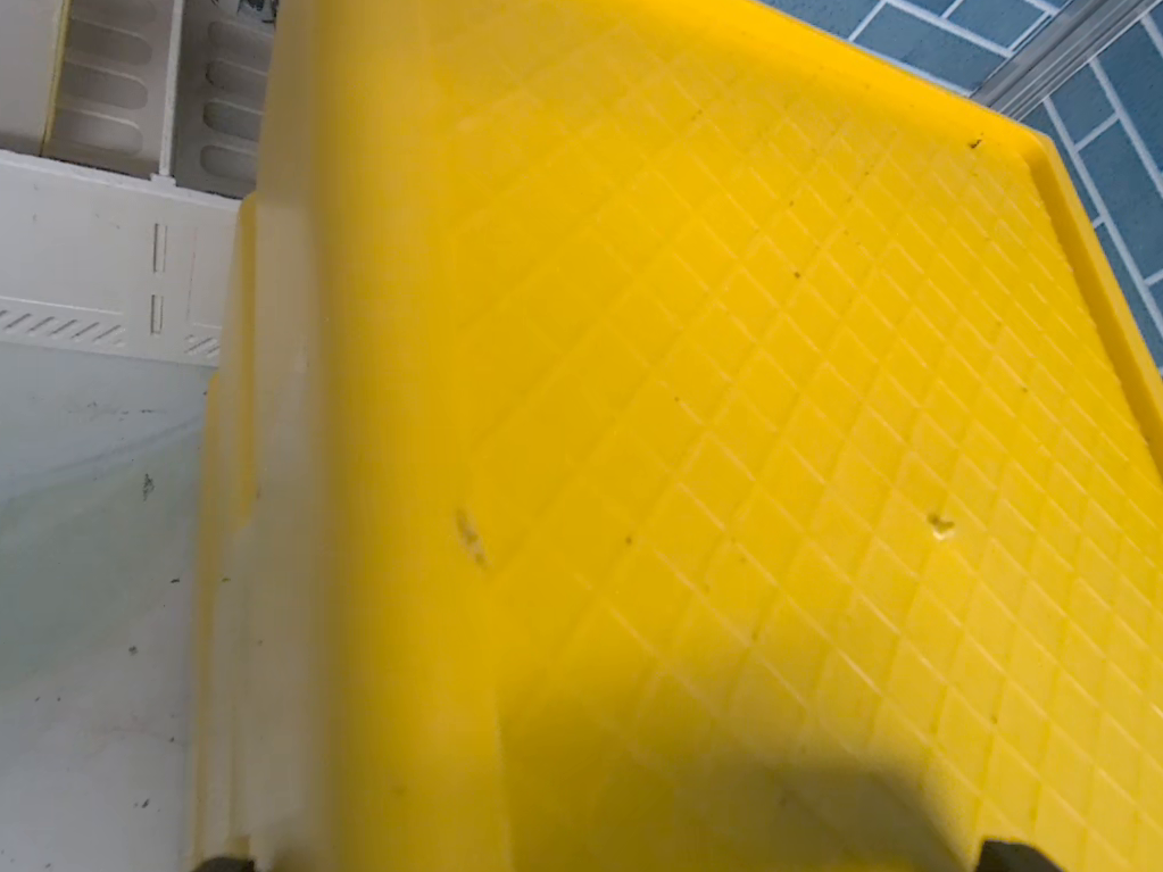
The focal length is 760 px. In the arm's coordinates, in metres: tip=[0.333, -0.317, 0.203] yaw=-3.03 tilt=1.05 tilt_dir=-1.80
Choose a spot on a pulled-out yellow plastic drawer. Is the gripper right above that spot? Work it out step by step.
Pulled-out yellow plastic drawer: at (724, 582)
Where the gripper would land: (613, 863)
Error right in the image ≈ 0.002 m
Error up in the image ≈ 0.027 m
Image right, in the arm's axes = (cos(yaw), sin(yaw)) = (cos(-3.03), sin(-3.03)) = (-0.994, -0.111)
Image up, in the arm's axes = (-sin(yaw), cos(yaw)) = (0.111, -0.994)
Move = error right × image right + error up × image up = 0.002 × (-0.994, -0.111) + 0.027 × (0.111, -0.994) = (0.001, -0.027) m
New position = tip + move = (0.333, -0.317) + (0.001, -0.027) = (0.334, -0.344) m
Length of the move = √(0.001² + (-0.027)²) = 0.027 m
Lined up (within 0.02 m)? 0.027 ≥ 0.02, so no
